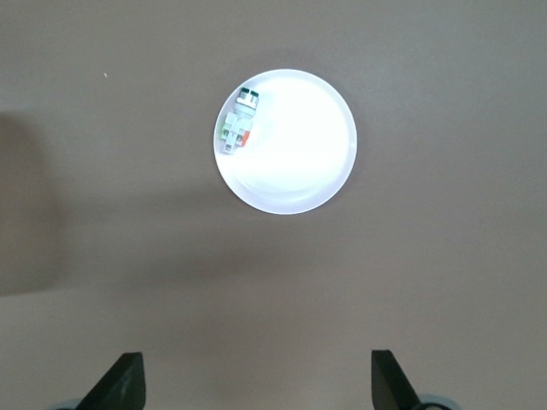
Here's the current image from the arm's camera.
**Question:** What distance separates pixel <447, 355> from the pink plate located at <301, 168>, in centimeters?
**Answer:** About 35.5 cm.

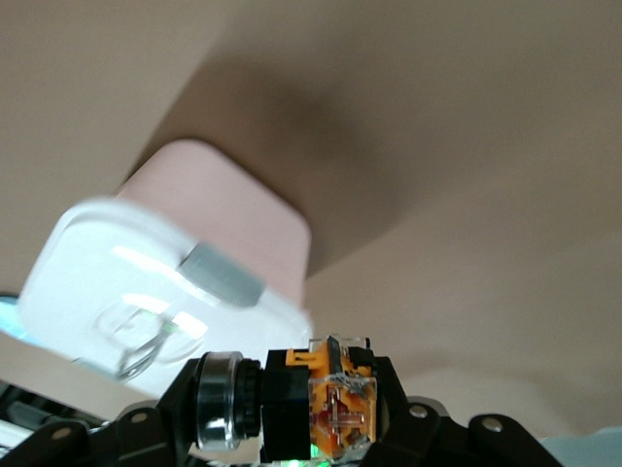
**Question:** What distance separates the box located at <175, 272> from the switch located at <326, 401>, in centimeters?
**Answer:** About 19.9 cm.

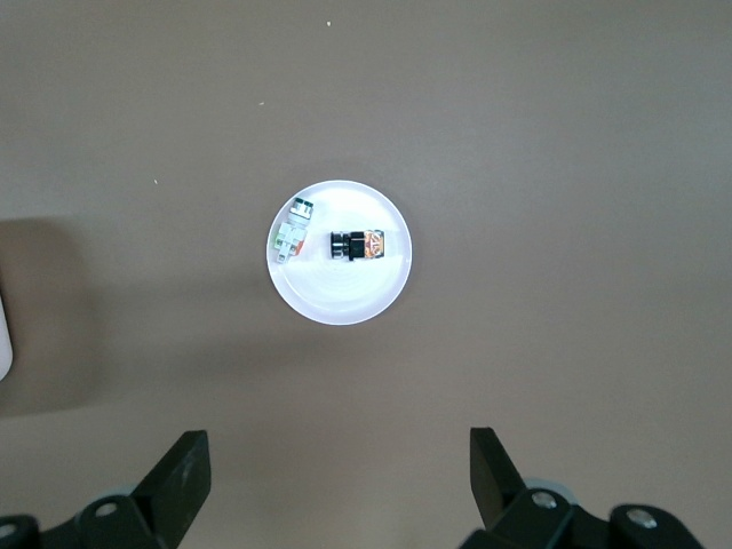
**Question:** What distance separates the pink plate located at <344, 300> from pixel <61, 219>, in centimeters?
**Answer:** About 37.9 cm.

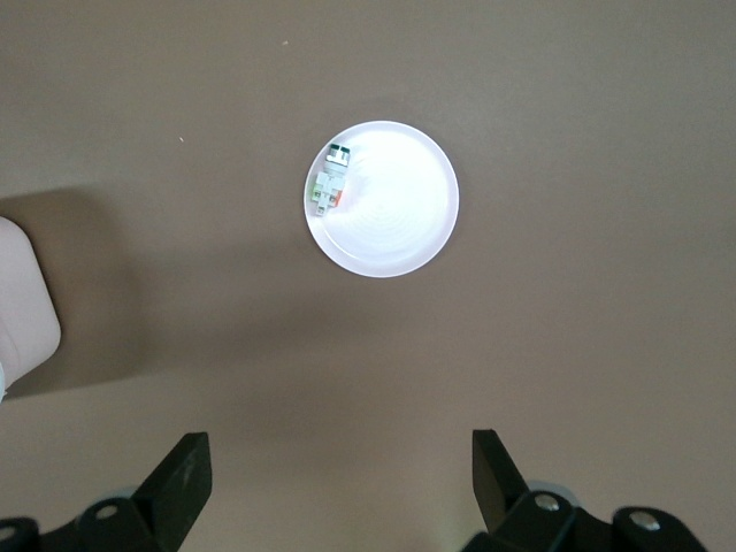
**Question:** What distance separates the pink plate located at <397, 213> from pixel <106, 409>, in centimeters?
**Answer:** About 48.0 cm.

